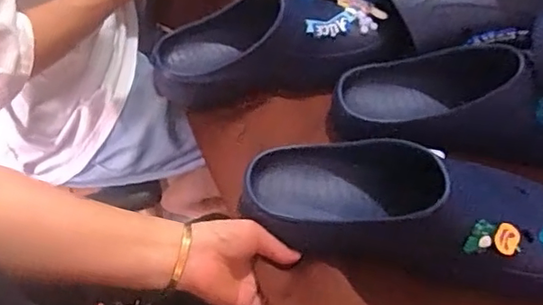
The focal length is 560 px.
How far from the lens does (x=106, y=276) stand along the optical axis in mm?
430

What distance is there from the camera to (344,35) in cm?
62.0

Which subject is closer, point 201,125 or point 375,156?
point 375,156

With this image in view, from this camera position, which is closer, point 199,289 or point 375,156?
point 199,289

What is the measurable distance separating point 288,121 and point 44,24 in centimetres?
27.7

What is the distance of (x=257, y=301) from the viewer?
50.1 centimetres

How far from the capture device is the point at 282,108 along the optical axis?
63.4 centimetres

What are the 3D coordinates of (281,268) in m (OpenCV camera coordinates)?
(0.009, 0.104, 0.506)

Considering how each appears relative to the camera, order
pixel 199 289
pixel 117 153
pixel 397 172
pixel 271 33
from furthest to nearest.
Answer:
pixel 117 153, pixel 271 33, pixel 397 172, pixel 199 289

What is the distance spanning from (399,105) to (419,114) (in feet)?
0.102

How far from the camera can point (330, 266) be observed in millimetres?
515

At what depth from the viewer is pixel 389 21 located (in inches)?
24.76

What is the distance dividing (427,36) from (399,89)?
0.061 m

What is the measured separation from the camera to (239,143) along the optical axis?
62.2 centimetres

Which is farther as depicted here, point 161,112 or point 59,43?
point 161,112

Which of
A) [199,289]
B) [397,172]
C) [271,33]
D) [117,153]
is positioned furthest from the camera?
[117,153]

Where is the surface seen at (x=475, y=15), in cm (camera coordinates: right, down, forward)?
(20.3, -13.6, 59.3)

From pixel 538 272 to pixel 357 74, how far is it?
26.5 centimetres

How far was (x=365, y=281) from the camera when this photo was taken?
1.697 feet

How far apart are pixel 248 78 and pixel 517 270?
320 millimetres

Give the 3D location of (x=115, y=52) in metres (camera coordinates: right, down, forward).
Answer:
(-0.227, -0.145, 0.810)

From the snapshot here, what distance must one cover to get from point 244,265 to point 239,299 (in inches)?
1.29

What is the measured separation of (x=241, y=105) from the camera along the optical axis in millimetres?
623
